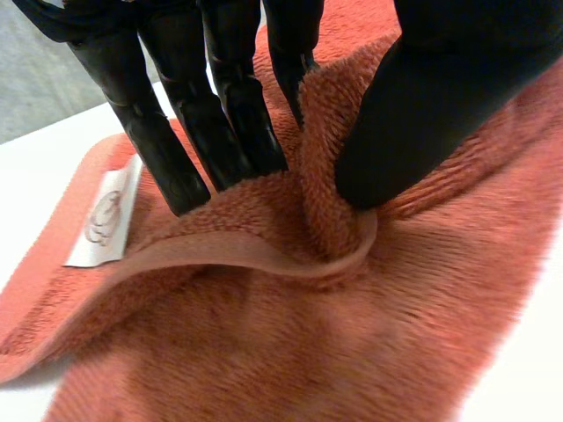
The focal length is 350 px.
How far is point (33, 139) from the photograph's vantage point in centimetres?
51.8

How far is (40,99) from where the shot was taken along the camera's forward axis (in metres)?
0.536

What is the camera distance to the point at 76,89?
56.3 centimetres

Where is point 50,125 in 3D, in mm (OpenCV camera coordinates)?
(-374, -143, 552)

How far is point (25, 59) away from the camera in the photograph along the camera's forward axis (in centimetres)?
51.0

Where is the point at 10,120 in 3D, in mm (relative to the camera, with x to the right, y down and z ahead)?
(-412, -141, 518)

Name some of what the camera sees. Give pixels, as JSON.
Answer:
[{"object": "white label", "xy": [101, 221]}]

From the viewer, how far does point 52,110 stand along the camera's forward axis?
0.548m

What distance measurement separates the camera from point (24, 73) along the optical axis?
0.514 m

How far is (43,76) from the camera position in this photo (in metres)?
0.529

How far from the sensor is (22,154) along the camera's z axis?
489 millimetres
